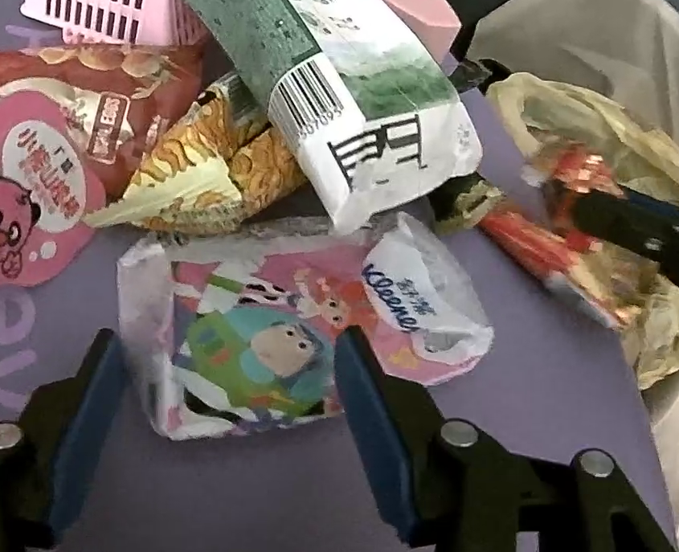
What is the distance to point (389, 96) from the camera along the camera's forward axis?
0.424 ft

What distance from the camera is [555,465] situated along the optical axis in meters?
0.082

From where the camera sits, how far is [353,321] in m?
0.145

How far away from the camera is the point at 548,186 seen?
193 millimetres

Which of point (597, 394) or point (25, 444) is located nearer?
point (25, 444)

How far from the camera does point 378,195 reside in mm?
132

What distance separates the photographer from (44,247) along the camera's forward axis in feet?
0.369

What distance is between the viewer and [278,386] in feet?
0.416

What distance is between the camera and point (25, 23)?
159 mm

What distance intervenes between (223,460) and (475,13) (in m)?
0.509

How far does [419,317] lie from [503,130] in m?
0.169

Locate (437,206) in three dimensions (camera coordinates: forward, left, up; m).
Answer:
(0.196, -0.040, 0.027)

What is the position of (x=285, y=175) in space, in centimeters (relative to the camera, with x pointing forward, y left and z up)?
(13.8, 1.5, 2.8)

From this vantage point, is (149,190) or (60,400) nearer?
(60,400)

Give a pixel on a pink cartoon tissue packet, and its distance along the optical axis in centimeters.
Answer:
(288, 321), 13.7 centimeters

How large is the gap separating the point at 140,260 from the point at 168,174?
2.6 centimetres

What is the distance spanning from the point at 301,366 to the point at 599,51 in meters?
0.483

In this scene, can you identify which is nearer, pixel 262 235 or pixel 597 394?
pixel 262 235
